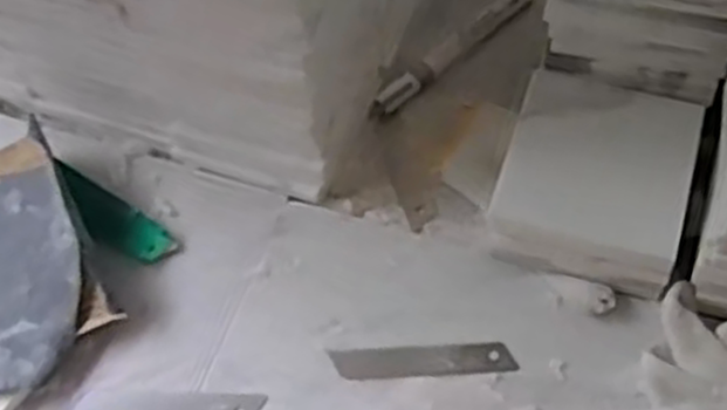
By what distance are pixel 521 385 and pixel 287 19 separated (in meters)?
0.235

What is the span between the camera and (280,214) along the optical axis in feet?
1.880

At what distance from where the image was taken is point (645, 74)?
51.4 centimetres

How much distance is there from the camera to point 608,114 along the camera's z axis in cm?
52.7

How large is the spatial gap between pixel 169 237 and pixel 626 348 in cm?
27.7

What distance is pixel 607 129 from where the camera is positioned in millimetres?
527

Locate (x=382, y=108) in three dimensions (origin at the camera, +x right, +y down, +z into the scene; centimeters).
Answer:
(1.3, -6.4, 61.1)

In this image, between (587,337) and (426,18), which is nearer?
(587,337)

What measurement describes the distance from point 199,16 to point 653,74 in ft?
0.833

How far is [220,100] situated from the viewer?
535mm

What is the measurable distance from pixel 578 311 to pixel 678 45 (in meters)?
0.160

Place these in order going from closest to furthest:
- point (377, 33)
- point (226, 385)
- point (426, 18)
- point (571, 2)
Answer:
point (571, 2)
point (226, 385)
point (377, 33)
point (426, 18)

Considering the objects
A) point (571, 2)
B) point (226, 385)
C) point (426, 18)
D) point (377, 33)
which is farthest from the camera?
point (426, 18)

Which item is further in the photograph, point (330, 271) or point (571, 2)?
point (330, 271)

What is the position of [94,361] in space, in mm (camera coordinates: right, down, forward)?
(-149, 87, 541)

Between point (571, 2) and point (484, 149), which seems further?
point (484, 149)

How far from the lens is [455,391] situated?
0.510 meters

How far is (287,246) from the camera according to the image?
56.3cm

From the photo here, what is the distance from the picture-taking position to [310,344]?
1.738 feet

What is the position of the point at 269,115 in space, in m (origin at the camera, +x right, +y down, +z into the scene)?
(-0.052, -0.050, 0.522)

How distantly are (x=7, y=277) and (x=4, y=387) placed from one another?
0.221 ft

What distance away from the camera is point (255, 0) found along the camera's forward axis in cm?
42.2

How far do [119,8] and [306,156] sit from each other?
0.439 ft
